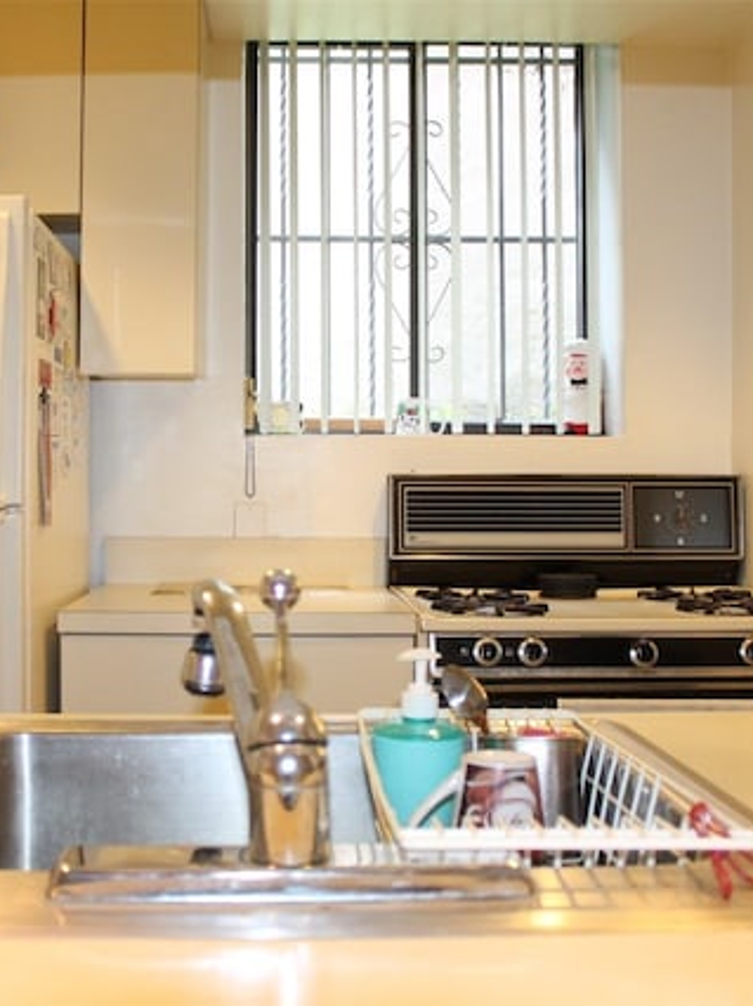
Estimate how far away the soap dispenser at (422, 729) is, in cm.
96.3
